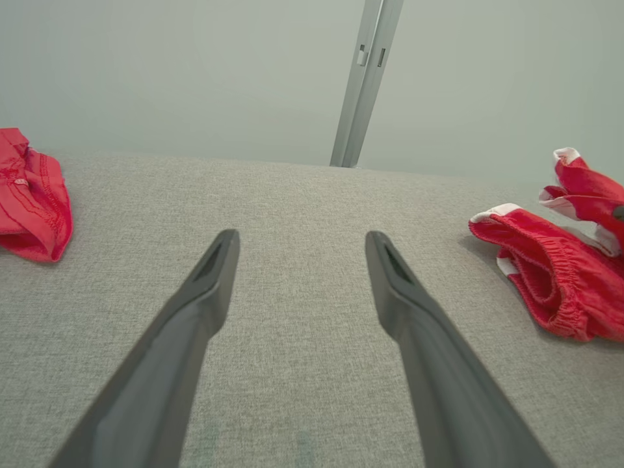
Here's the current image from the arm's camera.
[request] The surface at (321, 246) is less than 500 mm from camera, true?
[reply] Yep.
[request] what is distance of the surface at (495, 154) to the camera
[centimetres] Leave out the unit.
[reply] 85.3
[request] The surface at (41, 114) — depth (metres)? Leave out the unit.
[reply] 0.573
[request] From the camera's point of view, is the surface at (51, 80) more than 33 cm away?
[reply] Yep.
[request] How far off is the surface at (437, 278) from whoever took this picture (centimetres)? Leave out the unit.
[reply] 27.4
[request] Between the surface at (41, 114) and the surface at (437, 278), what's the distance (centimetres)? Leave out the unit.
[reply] 76.1
